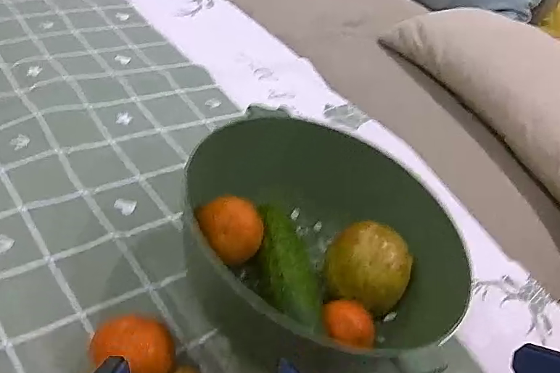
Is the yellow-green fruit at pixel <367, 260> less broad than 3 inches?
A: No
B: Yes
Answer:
B: Yes
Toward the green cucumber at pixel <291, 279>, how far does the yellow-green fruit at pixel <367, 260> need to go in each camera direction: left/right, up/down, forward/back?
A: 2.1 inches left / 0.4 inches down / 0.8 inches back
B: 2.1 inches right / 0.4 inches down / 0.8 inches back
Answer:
A: 2.1 inches left / 0.4 inches down / 0.8 inches back
